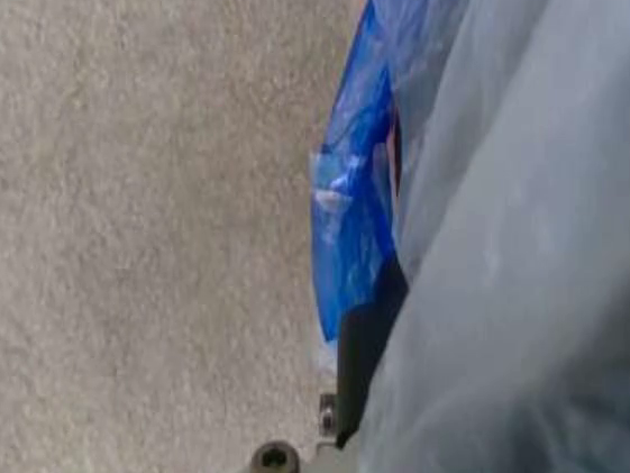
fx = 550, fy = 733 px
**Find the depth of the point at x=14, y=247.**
28.2 centimeters

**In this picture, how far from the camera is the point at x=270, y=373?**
31.7 centimeters

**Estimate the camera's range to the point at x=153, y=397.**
30.0 centimeters

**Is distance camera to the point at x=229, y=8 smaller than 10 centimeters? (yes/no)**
No

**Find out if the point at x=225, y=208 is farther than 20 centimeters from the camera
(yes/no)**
Yes

